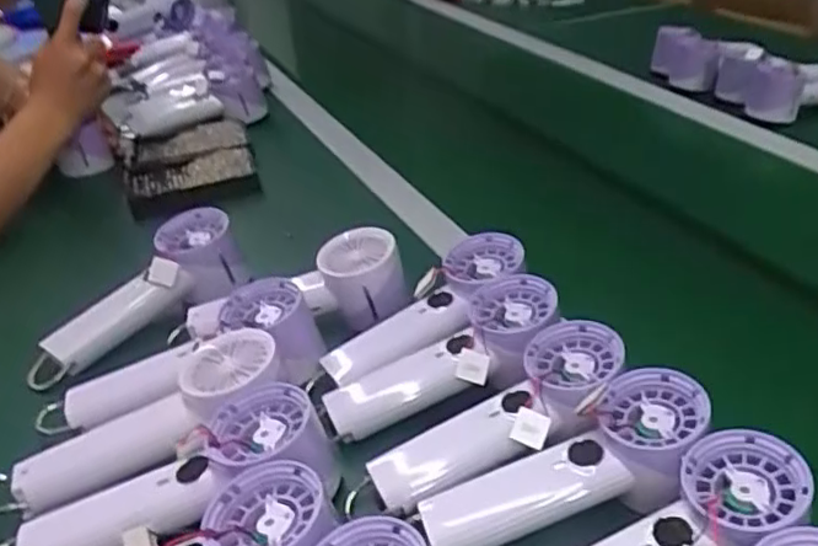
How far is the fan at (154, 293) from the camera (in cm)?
60.5
